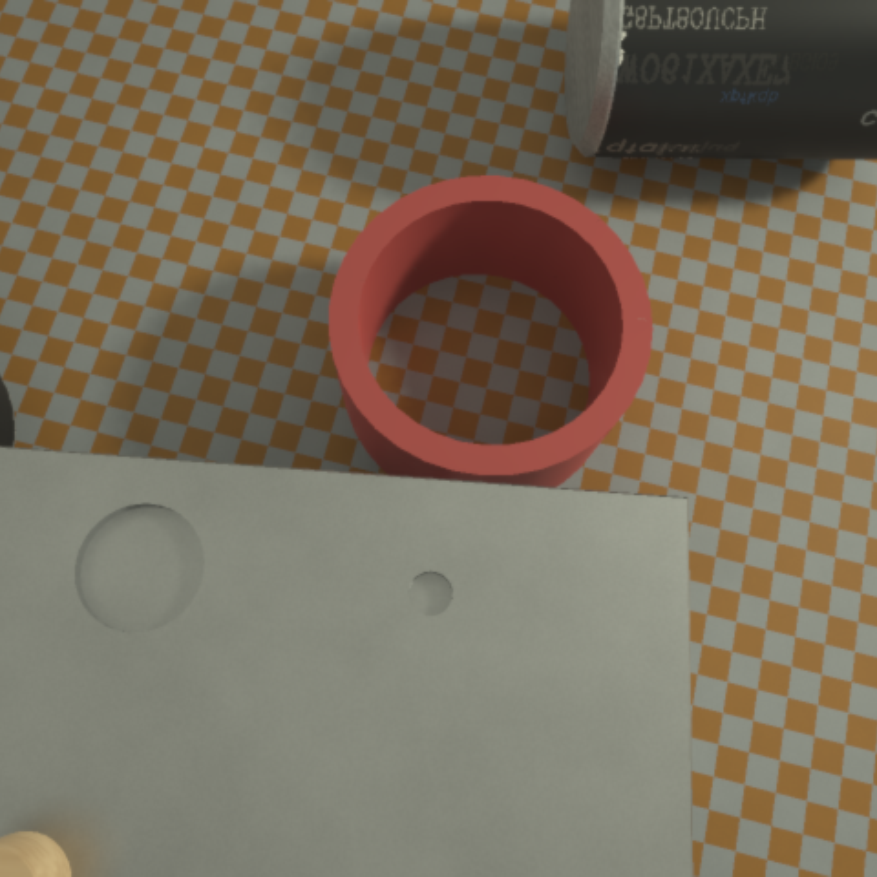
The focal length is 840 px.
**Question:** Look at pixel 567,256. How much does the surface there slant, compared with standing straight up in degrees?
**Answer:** 0°.

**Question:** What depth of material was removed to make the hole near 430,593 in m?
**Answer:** 0.004 m.

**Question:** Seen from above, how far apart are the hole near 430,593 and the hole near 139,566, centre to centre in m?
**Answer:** 0.072 m.

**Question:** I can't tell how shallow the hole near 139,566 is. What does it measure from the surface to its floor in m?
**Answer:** 0.004 m.

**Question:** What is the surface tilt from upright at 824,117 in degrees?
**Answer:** 13°.

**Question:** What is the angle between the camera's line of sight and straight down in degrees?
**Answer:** 16°.

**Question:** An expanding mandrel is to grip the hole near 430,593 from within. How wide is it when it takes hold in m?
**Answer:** 0.011 m.

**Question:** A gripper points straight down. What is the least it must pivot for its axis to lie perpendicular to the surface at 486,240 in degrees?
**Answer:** 90°.

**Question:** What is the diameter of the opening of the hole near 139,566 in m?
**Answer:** 0.032 m.

